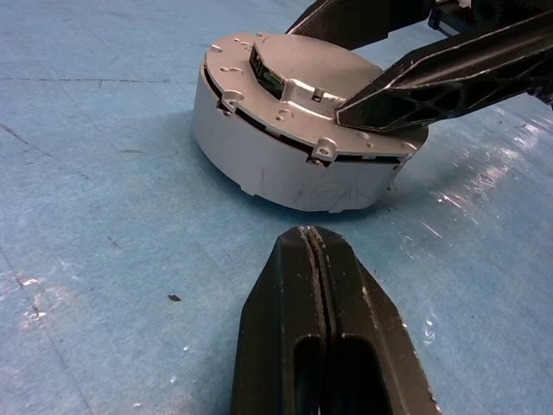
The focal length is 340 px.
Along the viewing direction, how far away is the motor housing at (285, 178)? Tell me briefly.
I'd say 11.6 centimetres.

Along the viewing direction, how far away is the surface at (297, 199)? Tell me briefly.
Estimated at 12.2 centimetres.

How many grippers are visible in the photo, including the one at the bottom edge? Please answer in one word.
Two

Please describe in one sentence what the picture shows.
A silver metal device rests on a scuffed blue surface, with the black fingers of one gripper touching it from the upper right and another black gripper closed in the foreground.

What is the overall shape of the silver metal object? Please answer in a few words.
A short, squat cylinder

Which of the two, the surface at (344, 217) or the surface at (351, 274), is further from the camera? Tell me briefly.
The surface at (344, 217).

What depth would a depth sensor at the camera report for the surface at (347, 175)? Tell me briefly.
It's 11.6 centimetres away.

